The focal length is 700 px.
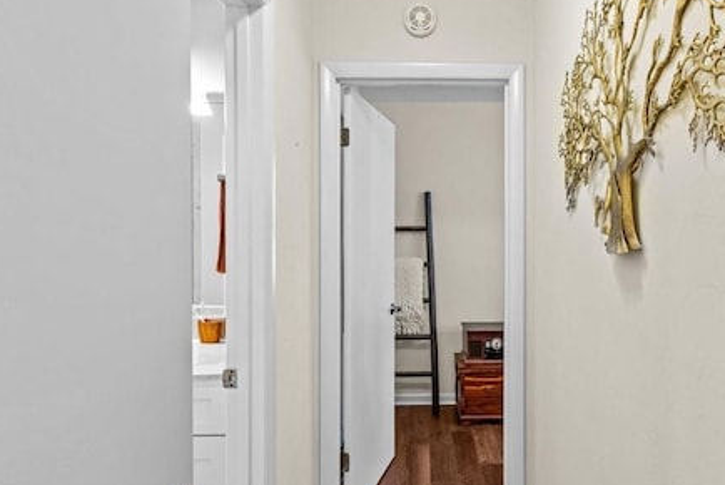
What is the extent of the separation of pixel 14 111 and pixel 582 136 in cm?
154

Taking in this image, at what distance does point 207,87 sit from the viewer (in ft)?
9.78

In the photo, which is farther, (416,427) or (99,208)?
(416,427)

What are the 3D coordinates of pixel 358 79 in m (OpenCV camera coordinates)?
(-0.01, -0.67, 2.90)

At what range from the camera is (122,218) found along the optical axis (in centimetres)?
83

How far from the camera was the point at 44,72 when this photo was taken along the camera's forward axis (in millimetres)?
673

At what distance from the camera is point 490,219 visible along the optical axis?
4.92 meters

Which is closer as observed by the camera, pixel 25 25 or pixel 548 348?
pixel 25 25

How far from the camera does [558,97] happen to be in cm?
227

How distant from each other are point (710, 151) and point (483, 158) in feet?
12.9

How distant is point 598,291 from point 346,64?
1.55 meters

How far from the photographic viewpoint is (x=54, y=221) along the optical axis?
0.69 m

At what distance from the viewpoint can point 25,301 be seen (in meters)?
0.65

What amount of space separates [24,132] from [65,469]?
323 mm

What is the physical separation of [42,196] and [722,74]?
881 mm

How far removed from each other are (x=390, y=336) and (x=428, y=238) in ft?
4.12

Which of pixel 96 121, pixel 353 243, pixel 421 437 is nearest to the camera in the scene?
pixel 96 121

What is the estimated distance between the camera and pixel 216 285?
295cm

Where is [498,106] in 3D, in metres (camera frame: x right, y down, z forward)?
(0.99, -0.99, 5.01)

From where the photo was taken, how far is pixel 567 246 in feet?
7.05

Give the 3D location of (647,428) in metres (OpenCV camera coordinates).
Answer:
(0.56, 0.37, 1.35)

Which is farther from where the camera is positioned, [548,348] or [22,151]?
[548,348]

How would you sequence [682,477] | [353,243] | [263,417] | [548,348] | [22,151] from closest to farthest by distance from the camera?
[22,151], [682,477], [263,417], [548,348], [353,243]
